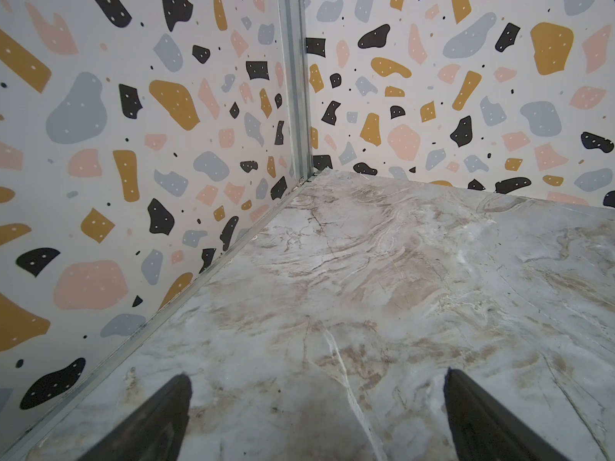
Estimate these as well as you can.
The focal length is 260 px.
How far is the surface at (307, 368) from where the picture was taken in meters? Roughly is fine. Digits only.
Answer: 0.21
How far is the surface at (216, 110) from where the picture was taken in meters? Roughly is fine. Digits only.
Answer: 0.37
How far is the surface at (607, 348) from where the picture was taken in meters? Roughly is fine. Digits only.
Answer: 0.20
How far is the surface at (547, 291) from where the picture was taken in meters? Roughly is fine. Digits only.
Answer: 0.25
How far is the surface at (474, 315) from where the picture was taken in meters? Roughly is fine. Digits only.
Answer: 0.24
How far is the surface at (17, 62) from where the picture was taken in meters? Roughly is fine. Digits only.
Answer: 0.21
Depth of the surface at (78, 75) from the viewer in meters? Roughly is fine. Digits only.
Answer: 0.24
What's the as-the-crow-flies distance from the surface at (547, 291) to the surface at (607, 348) in meters? Roughly is fine. Digits only.
Answer: 0.06
